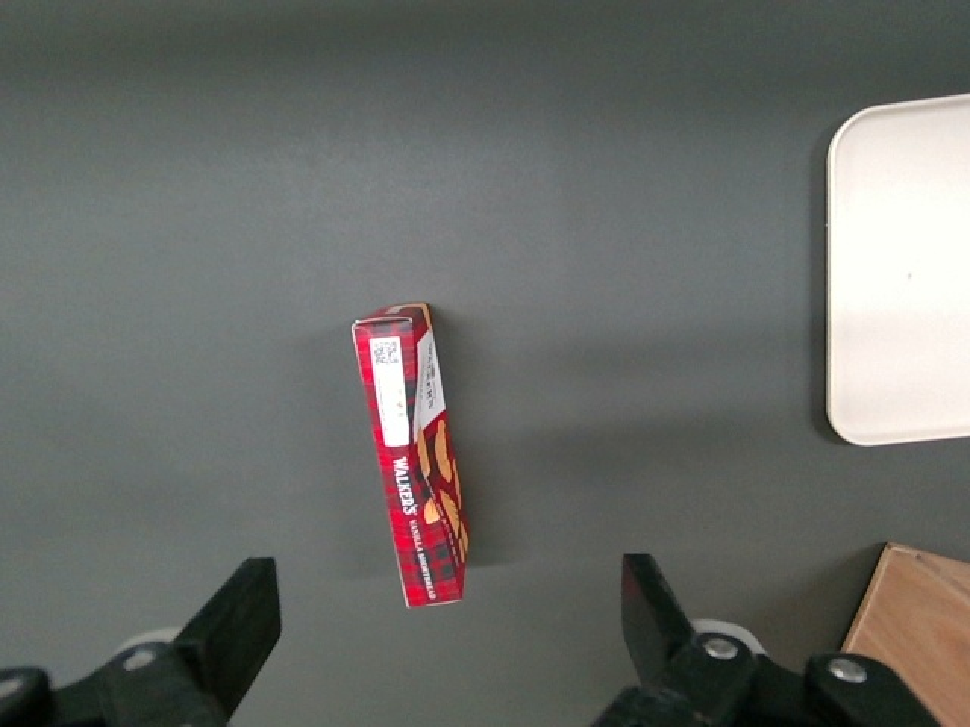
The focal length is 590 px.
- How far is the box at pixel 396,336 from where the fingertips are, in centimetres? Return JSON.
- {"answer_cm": 24}
